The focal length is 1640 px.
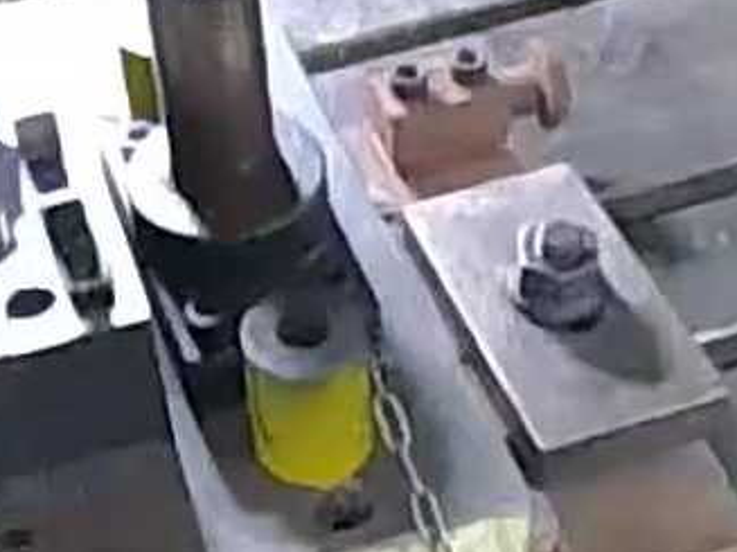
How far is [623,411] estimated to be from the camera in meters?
0.67

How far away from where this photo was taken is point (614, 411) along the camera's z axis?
2.176 ft

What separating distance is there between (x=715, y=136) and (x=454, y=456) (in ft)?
1.35

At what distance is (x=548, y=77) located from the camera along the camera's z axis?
2.819 feet

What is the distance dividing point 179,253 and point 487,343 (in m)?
0.16

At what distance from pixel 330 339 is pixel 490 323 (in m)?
0.17

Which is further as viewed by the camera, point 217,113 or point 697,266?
point 697,266

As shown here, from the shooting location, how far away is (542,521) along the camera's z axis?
65.2cm

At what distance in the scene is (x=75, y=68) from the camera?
0.81 meters

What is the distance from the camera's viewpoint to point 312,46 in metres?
1.00

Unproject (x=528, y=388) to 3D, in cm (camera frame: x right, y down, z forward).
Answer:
(6.5, 4.6, 67.5)

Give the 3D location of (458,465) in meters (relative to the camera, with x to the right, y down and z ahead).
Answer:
(0.030, 0.064, 0.554)

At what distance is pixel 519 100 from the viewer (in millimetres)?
857

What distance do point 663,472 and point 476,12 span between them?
401 mm

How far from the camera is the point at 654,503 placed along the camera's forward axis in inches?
26.66

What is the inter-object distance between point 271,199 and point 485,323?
0.14m

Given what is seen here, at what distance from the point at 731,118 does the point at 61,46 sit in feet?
1.20

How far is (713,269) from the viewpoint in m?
0.84

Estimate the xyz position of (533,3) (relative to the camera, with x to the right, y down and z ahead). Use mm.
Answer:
(98, -164, 1018)
